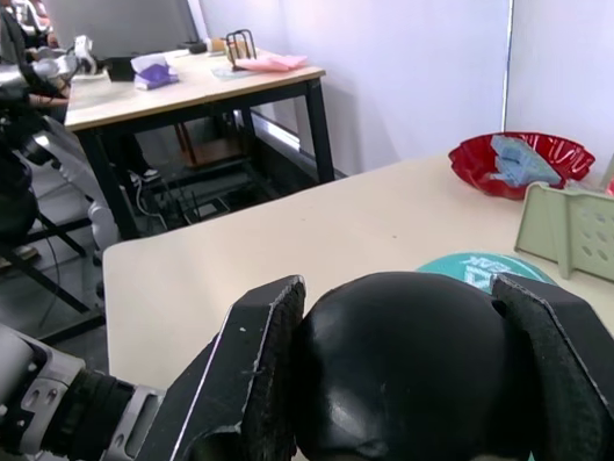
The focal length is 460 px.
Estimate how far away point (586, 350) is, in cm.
6.5
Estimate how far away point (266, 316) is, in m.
0.075
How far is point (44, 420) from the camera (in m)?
0.286
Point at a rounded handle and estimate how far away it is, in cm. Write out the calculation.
Pixel: (405, 375)
Opposite edges: (294, 407), (539, 407)
Span in the image = 539 - 294 = 245 px
Real span ≈ 4.1 cm
Depth = focal length * real span / span in the image = 460 * 4.1 / 245 = 7.7 cm
